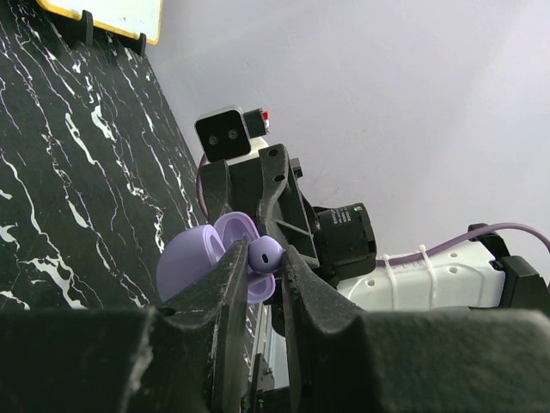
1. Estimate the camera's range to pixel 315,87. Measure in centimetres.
60.7 centimetres
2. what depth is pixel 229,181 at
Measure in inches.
10.3 inches
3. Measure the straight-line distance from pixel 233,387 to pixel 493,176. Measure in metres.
0.715 metres
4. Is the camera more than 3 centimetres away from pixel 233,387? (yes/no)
yes
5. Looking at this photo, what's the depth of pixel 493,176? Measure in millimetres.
633 millimetres
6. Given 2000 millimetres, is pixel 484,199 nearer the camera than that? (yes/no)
yes
